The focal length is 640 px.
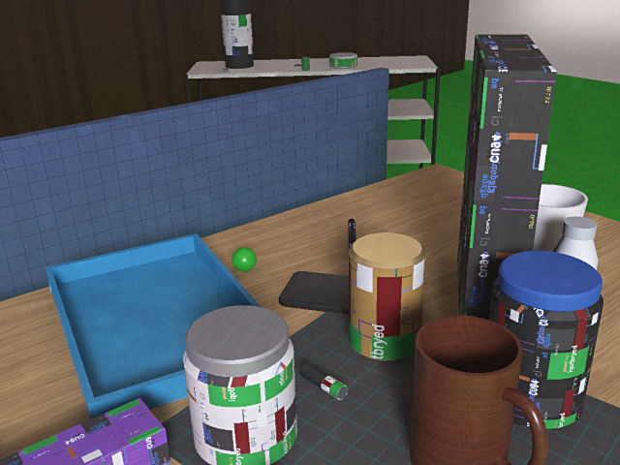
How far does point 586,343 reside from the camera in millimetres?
506

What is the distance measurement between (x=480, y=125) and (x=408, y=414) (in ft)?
0.85

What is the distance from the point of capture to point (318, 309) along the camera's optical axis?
723mm

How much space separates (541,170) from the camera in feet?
1.81

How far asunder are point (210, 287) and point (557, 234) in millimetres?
402

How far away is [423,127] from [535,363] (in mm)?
1732

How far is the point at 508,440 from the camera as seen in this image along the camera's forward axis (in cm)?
47.7

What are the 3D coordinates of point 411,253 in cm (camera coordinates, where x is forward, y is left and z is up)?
(60.4, -9.5, -2.0)

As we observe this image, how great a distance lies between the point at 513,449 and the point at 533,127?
10.47 inches

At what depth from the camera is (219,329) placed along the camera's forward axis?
0.50 meters

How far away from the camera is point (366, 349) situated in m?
0.63

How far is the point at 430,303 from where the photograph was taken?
73.4 centimetres

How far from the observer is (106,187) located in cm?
95.1

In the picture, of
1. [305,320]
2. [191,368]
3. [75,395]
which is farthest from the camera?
[305,320]

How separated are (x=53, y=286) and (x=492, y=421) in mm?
516

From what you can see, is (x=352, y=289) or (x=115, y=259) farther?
(x=115, y=259)

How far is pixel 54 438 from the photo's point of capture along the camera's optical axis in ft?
1.61

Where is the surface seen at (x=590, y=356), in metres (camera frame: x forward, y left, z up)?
(0.519, -0.227, -0.100)

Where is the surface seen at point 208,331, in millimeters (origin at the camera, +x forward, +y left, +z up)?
(498, 79, -77)

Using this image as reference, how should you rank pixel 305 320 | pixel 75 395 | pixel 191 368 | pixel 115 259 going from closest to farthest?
pixel 191 368
pixel 75 395
pixel 305 320
pixel 115 259

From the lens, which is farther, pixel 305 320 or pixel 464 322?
pixel 305 320

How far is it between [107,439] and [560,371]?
358 millimetres
